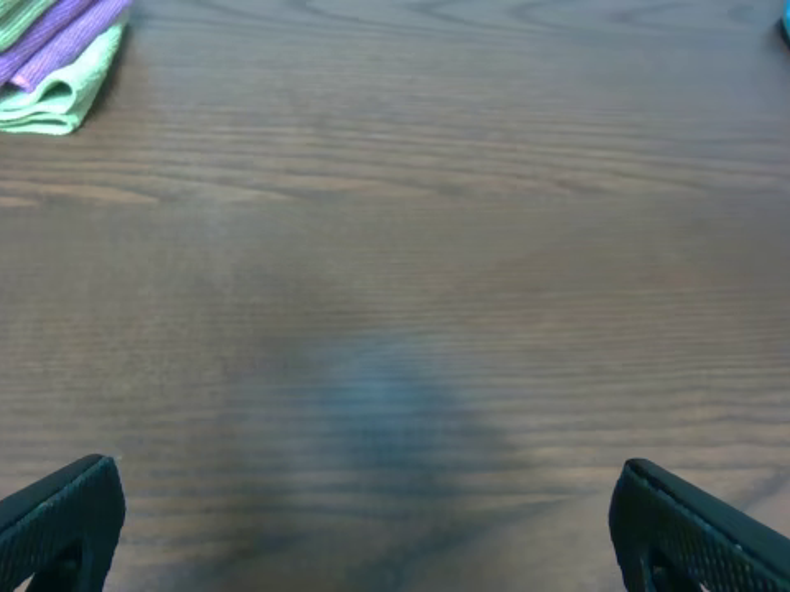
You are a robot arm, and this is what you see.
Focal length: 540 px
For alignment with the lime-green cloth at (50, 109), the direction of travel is left.
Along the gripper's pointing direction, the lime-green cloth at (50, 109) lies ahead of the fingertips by 255 mm.
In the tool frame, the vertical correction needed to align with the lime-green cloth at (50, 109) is 35 mm up.
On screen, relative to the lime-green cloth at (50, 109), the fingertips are lower.
